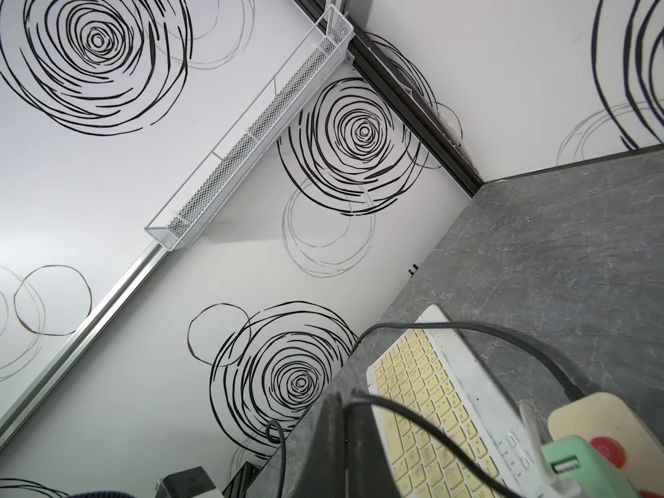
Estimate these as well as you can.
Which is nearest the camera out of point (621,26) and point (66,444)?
point (621,26)
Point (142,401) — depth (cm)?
54.8
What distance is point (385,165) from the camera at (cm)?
58.4
